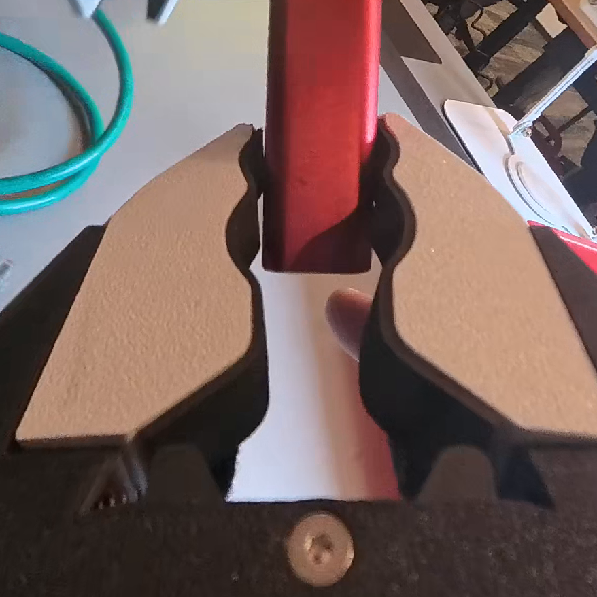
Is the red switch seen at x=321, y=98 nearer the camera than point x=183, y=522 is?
No

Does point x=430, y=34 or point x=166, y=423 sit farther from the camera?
Point x=430, y=34

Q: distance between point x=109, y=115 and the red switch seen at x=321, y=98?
Approximately 19.9cm

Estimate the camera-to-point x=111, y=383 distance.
Approximately 7.4cm

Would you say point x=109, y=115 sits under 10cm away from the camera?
No

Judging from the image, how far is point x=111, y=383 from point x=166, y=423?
Approximately 0.9cm

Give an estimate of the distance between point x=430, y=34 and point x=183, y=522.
Approximately 65.7cm

